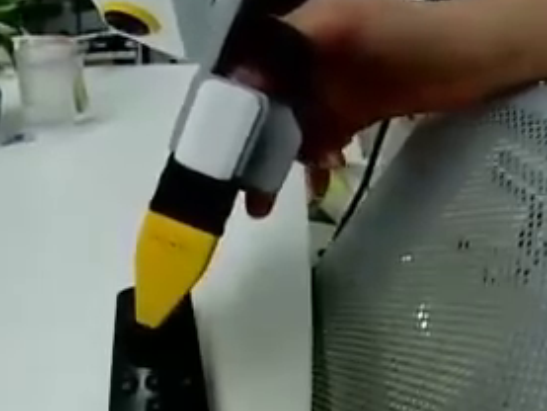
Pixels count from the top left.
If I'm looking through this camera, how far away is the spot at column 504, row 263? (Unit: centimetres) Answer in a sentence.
In camera coordinates, the spot at column 504, row 263 has a depth of 13.4 centimetres.

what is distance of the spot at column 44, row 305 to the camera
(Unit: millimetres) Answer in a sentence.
Seen from the camera, the spot at column 44, row 305 lies at a depth of 195 millimetres.

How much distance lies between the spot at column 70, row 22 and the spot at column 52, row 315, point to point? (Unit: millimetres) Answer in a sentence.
The segment joining the spot at column 70, row 22 and the spot at column 52, row 315 has a length of 3981 millimetres.

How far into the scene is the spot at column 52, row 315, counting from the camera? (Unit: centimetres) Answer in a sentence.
The spot at column 52, row 315 sits 18.9 centimetres from the camera.

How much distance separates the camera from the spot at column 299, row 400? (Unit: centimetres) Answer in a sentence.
From where the picture was taken, the spot at column 299, row 400 is about 16.6 centimetres away.

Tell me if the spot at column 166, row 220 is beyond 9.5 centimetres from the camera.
Yes

